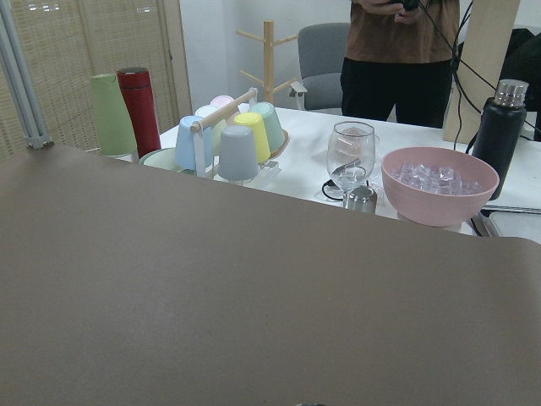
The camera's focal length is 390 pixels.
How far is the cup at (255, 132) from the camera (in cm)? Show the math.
Physical size ≈ 9.8 cm
Edges: (243, 112), (269, 155)
Size in the image = sqrt((269 - 243)^2 + (155 - 112)^2) = 50 px
Distance = focal length * physical size / size in the image = 390 * 9.8 / 50 = 76.4 cm
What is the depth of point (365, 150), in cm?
59.4
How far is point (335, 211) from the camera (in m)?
0.57
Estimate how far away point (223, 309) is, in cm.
41.2
